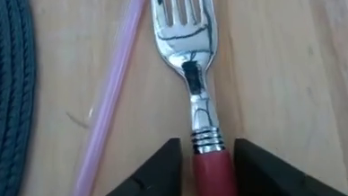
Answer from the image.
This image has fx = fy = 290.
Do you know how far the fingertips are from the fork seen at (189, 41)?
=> roughly 40mm
